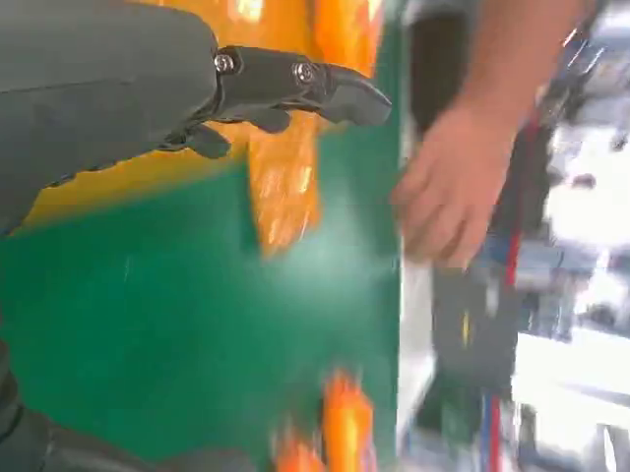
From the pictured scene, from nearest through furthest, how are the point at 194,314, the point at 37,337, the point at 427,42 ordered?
1. the point at 37,337
2. the point at 194,314
3. the point at 427,42

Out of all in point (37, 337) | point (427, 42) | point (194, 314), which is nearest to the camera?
point (37, 337)

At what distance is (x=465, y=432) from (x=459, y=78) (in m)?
2.029

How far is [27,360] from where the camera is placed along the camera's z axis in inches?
9.55

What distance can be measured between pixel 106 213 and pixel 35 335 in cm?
8.8

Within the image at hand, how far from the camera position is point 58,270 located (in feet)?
0.841

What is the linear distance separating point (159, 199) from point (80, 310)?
0.098m

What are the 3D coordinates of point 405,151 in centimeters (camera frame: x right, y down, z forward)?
(16.8, -15.8, 80.2)

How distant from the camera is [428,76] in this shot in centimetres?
76.5

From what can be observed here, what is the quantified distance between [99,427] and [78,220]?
0.482 ft

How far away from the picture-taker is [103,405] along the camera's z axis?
290 mm

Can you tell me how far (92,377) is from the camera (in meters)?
0.280

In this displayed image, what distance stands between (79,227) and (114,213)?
0.088 ft

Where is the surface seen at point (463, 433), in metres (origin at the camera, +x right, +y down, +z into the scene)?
(0.769, 1.030, 2.215)

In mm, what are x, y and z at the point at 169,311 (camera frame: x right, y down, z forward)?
(-119, 62, 338)

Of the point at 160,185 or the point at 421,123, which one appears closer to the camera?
the point at 160,185

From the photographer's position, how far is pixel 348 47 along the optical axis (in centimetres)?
43.7

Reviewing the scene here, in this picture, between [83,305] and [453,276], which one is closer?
[83,305]

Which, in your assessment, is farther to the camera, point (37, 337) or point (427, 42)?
point (427, 42)

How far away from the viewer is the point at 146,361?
1.053 ft

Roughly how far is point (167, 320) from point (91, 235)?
0.098 metres

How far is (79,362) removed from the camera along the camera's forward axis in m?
0.272

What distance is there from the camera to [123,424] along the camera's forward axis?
30.5 cm
